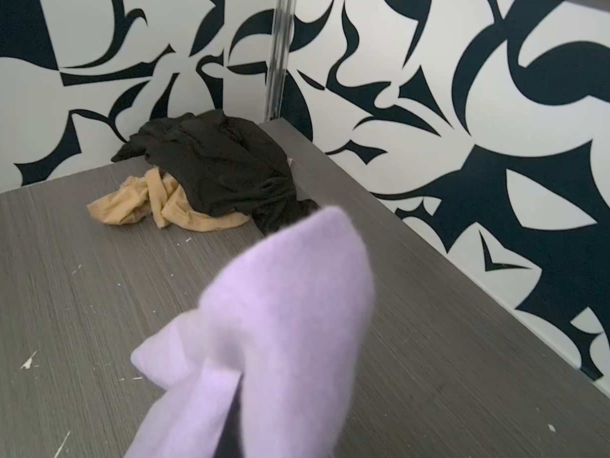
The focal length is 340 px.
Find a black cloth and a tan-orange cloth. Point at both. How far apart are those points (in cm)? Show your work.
Black cloth: pixel (226, 161), depth: about 56.8 cm
Tan-orange cloth: pixel (153, 195), depth: about 54.9 cm
Offset in the image plane: about 12.8 cm
Depth offset = 56.8 - 54.9 = 1.9 cm
Total distance = sqrt(offset in the image plane^2 + depth offset^2) = sqrt(12.8^2 + 1.9^2) = 12.9 cm
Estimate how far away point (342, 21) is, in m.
0.67
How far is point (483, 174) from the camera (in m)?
0.53
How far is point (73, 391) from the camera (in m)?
0.38
